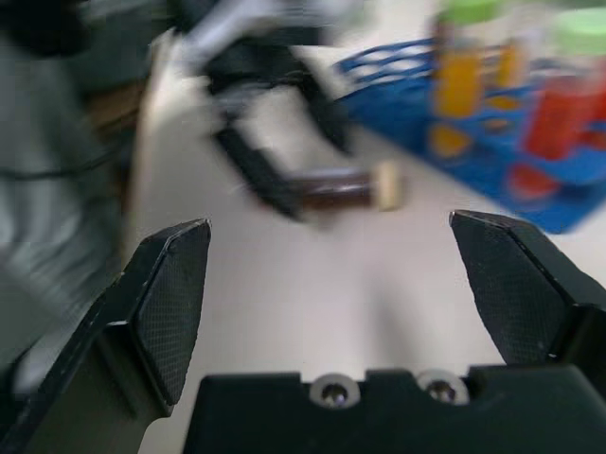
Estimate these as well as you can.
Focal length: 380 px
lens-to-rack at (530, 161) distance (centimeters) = 21.5
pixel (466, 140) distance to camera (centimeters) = 24.3
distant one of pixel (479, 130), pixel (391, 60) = pixel (391, 60)
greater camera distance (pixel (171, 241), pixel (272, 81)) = pixel (272, 81)
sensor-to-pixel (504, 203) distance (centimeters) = 23.6
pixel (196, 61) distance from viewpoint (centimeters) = 18.9
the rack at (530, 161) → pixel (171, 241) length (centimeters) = 21.4
